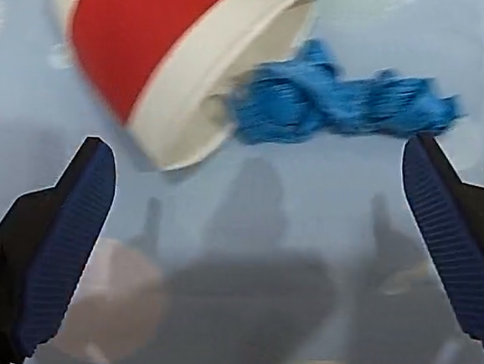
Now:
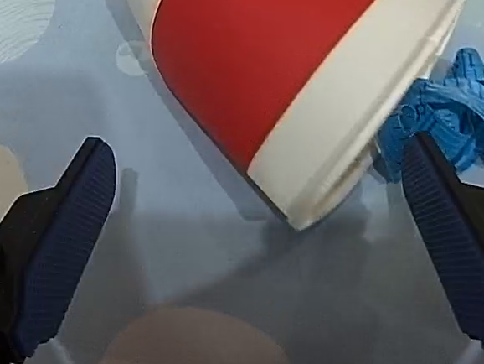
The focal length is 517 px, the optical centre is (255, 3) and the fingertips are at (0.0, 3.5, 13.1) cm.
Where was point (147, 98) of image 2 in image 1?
[72, 86]
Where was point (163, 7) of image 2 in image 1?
[76, 17]
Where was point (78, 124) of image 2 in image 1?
[22, 107]
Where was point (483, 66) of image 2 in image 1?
[323, 53]
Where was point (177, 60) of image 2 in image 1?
[85, 55]
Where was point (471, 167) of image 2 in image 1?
[316, 134]
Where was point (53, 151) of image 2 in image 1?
[3, 129]
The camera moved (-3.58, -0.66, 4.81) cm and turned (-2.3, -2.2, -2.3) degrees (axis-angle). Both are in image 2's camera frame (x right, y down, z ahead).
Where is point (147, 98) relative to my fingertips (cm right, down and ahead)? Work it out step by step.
Match in image 1: (72, 86)
Lens distortion: too large to triangulate
Depth ≈ 15.3 cm
Right of the camera = (x − centre x) × depth ÷ focal length = (147 − 255) × 15.3 ÷ 517 = -3.2 cm
Down from the camera = (y − centre y) × depth ÷ focal length = (98 − 3) × 15.3 ÷ 517 = 2.8 cm
Offset = (right, down, depth) − fingertips = (-3.2, 2.8, 15.3) − (0.0, 3.5, 13.1) = (-3.2, -0.7, 2.2) cm
Is that point where the fingertips would close? no
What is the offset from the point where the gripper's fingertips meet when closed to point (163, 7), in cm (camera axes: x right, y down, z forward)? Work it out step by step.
Match in image 1: (76, 17)
Lens distortion: too large to triangulate
Depth ≈ 14.1 cm
Right of the camera = (x − centre x) × depth ÷ focal length = (163 − 255) × 14.1 ÷ 517 = -2.5 cm
Down from the camera = (y − centre y) × depth ÷ focal length = (7 − 3) × 14.1 ÷ 517 = 0.1 cm
Offset = (right, down, depth) − fingertips = (-2.5, 0.1, 14.1) − (0.0, 3.5, 13.1) = (-2.5, -3.4, 1.0) cm
Is that point where the fingertips would close? no
